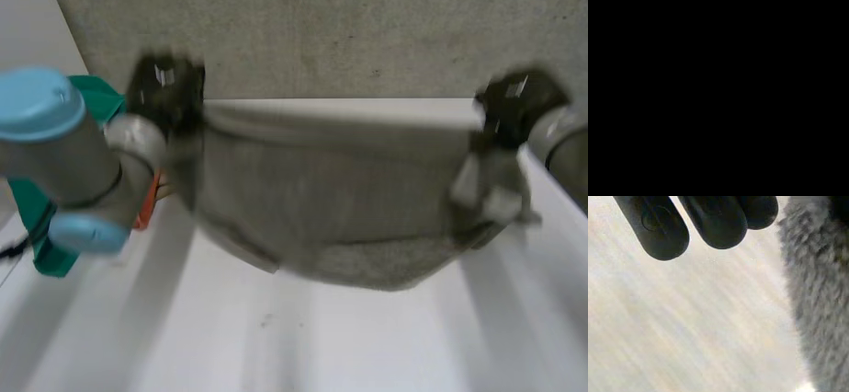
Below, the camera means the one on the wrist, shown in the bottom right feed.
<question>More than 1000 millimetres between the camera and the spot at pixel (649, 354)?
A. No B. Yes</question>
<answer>A</answer>
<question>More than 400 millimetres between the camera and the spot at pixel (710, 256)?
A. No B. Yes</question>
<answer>B</answer>
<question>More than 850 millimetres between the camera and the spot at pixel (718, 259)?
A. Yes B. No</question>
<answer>B</answer>
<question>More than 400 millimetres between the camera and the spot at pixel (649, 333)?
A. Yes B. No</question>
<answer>A</answer>
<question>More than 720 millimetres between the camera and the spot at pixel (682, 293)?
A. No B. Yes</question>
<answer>A</answer>
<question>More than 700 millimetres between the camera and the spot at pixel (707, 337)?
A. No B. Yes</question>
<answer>A</answer>
